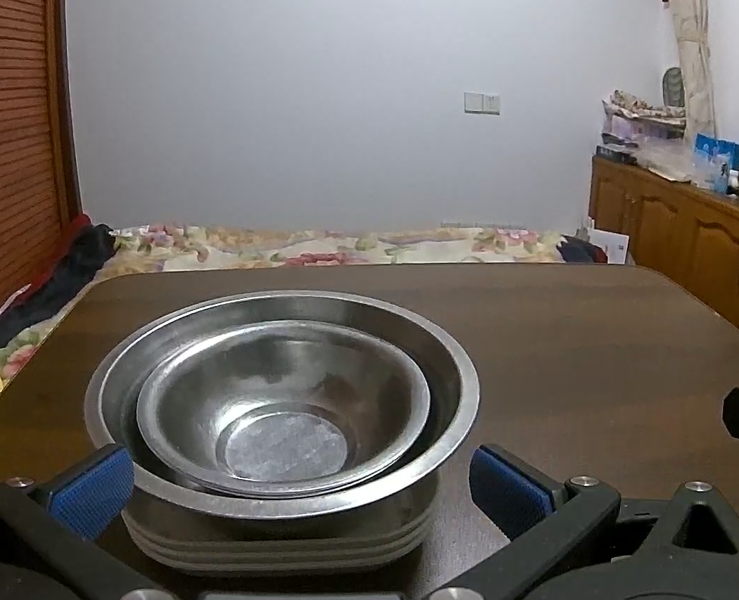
depth to the spot at pixel 172,82: 1.97 meters
the spot at pixel 51,272 depth (from camera): 1.09 meters
straight-line distance the spot at pixel 597,157 to the spot at pixel 51,272: 2.24 meters
the spot at pixel 177,126 distance from lens: 2.04 meters
greater camera distance (the spot at pixel 413,175, the spot at pixel 516,486): the spot at pixel 413,175
